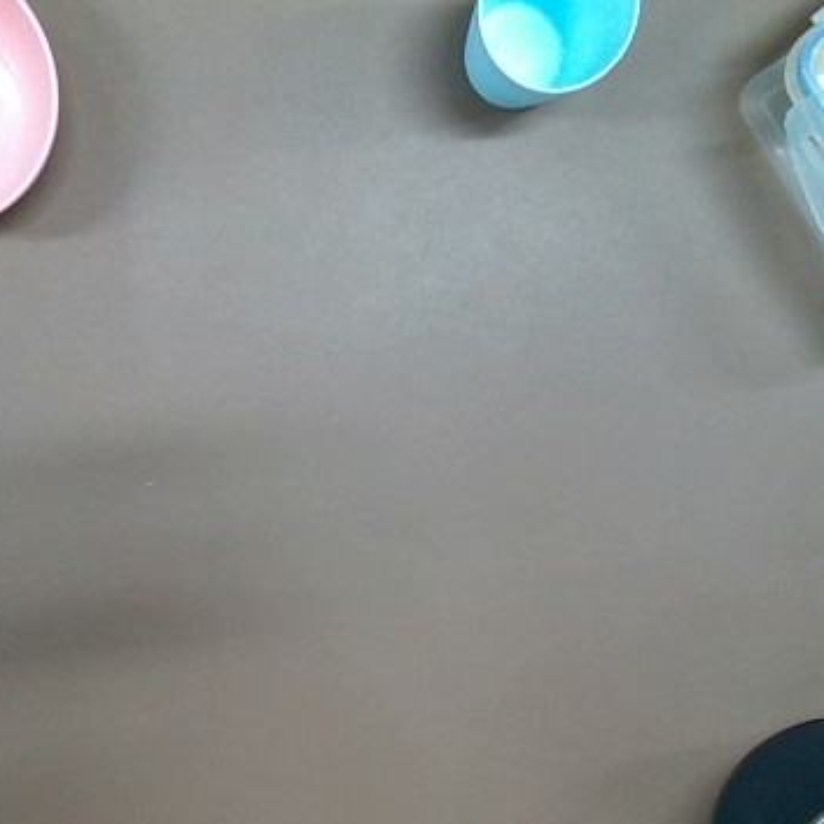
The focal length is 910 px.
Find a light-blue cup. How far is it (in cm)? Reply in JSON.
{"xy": [554, 22], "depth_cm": 48.9}
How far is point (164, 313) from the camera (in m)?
0.523
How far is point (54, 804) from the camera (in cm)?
59.1
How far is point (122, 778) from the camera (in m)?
0.588
